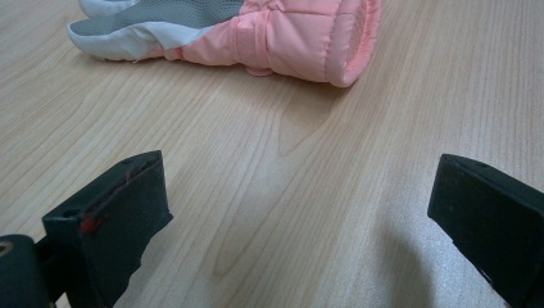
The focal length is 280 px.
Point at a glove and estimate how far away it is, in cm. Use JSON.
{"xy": [303, 39], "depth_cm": 12.9}
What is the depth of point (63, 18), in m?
0.23
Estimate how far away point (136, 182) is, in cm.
7.3
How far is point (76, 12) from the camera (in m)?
0.23
